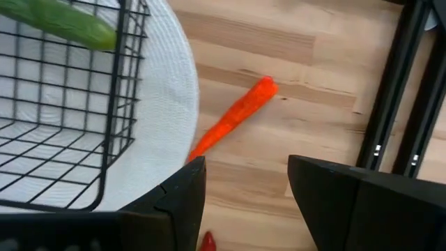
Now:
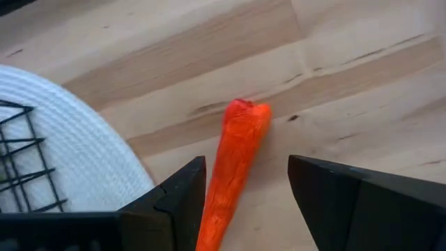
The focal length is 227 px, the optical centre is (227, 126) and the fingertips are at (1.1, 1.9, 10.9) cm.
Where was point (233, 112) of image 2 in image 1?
[264, 81]
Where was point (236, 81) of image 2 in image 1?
[268, 66]
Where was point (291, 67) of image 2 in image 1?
[296, 75]
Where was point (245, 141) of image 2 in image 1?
[262, 97]
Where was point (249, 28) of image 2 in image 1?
[290, 45]
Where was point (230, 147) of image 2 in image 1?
[256, 96]
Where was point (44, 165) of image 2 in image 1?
[138, 53]
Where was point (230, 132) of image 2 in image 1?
[258, 89]
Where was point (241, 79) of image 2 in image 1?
[271, 67]
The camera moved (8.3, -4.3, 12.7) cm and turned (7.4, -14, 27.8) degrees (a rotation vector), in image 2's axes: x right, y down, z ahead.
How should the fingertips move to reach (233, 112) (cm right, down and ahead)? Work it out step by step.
Same point in image 1: (264, 81)
Lens distortion: small
With the camera's turn undone = (264, 81) rotated by (-7.4, 14, -27.8) degrees = (301, 82)
Shift in x = 301 - 233 = 68 px
Pixels from centre = 301 - 227 = 74 px
Depth = (focal length * move right - pixels from centre * move ahead) / shift = (227 * 8.3 - 74 * 12.7) / 68 = (1884.1 - 939.8) / 68 = 944.3 / 68 = 13.9 cm
Right of the camera = (x - centre x) * depth / focal length = (233 - 227) * 13.9 / 227 = 0.4 cm
Down from the camera = (y - centre y) * depth / focal length = (112 - 126) * 13.9 / 227 = -0.9 cm
From the fingertips = (right, down, depth) - fingertips = (0.4, -0.9, 13.9) - (1.1, 1.9, 10.9) = (-0.7, -2.8, 3.0) cm
Is that point where the fingertips would close? no
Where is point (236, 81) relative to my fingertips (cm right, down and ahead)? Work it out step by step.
Same point in image 1: (268, 66)
Lens distortion: small
With the camera's turn undone = (268, 66) rotated by (-7.4, 14, -27.8) degrees = (297, 67)
Shift in x = 297 - 236 = 61 px
Pixels from centre = 297 - 227 = 70 px
Depth = (focal length * move right - pixels from centre * move ahead) / shift = (227 * 8.3 - 70 * 12.7) / 61 = (1884.1 - 889) / 61 = 995.1 / 61 = 16.3 cm
Right of the camera = (x - centre x) * depth / focal length = (236 - 227) * 16.3 / 227 = 0.6 cm
Down from the camera = (y - centre y) * depth / focal length = (81 - 126) * 16.3 / 227 = -3.2 cm
From the fingertips = (right, down, depth) - fingertips = (0.6, -3.2, 16.3) - (1.1, 1.9, 10.9) = (-0.5, -5.1, 5.4) cm
Is that point where the fingertips would close? no
